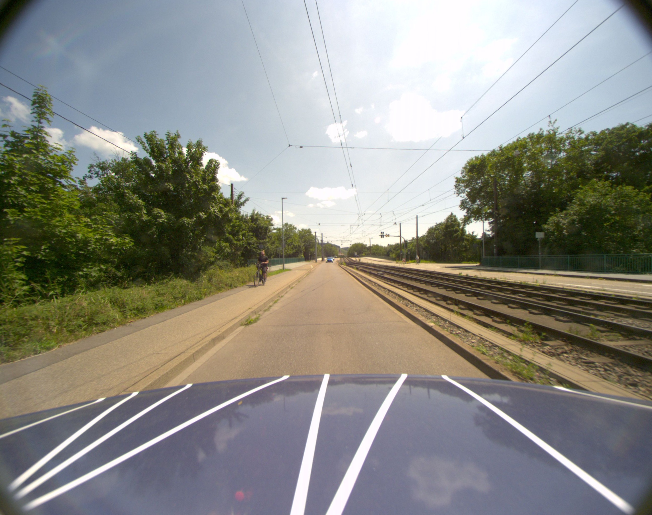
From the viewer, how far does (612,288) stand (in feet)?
32.4

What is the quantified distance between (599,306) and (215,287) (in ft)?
42.5

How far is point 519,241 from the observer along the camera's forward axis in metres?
27.0

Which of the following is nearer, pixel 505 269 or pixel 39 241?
pixel 39 241

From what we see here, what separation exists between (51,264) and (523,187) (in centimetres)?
3806

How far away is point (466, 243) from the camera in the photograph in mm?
57470

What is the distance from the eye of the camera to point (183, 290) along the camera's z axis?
24.7 feet

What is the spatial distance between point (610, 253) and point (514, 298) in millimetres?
15843

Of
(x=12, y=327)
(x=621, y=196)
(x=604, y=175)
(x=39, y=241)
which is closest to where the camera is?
(x=12, y=327)

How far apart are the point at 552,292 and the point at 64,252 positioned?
590 inches

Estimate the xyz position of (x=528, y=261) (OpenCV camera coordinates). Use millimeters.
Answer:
(23365, 163, 26536)

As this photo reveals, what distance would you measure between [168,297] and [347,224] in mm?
24843

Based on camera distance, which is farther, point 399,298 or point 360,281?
point 360,281

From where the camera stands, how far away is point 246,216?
102 ft

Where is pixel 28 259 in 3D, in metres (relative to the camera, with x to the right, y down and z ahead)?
(-5.71, -0.01, 4.38)

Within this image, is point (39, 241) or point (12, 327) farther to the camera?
point (39, 241)

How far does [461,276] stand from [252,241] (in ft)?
81.2

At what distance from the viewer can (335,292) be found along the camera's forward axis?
10.5 m

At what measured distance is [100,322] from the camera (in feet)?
15.1

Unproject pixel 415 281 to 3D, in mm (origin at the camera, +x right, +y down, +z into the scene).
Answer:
(5120, 1244, 13315)

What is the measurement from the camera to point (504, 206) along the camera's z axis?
91.2 feet

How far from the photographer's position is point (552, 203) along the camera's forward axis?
86.4 feet

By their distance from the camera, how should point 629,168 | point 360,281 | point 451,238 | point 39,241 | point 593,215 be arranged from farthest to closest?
1. point 451,238
2. point 629,168
3. point 593,215
4. point 360,281
5. point 39,241
